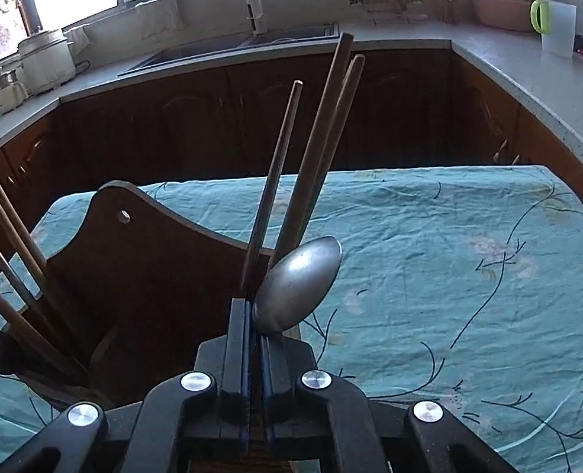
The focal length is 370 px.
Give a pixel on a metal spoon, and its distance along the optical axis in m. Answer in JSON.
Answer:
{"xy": [299, 285], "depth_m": 0.102}

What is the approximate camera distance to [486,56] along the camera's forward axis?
71.5 centimetres

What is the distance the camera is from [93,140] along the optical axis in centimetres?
123.7

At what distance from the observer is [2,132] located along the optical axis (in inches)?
36.70

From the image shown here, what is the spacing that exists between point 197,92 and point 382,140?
0.621 m

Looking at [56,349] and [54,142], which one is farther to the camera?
[54,142]

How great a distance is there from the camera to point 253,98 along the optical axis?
3.586 feet

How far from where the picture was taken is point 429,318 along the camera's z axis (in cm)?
28.2

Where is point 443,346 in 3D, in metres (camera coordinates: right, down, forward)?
(0.119, 0.086, 0.259)

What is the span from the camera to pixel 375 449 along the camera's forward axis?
60 millimetres

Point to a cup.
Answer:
(558,28)

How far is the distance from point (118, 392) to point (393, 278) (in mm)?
251

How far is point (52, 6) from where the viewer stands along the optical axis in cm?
148.2

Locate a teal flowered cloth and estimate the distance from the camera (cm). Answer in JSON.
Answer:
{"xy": [478, 282], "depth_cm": 30.0}

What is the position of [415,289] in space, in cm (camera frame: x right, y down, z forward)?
(11.0, 4.7, 30.8)

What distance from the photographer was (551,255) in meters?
0.304

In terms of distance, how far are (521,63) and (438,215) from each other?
0.617 meters

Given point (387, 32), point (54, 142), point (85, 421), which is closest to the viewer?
point (85, 421)

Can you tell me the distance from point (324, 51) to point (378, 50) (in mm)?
163

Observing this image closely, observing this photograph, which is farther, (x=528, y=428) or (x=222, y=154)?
(x=222, y=154)
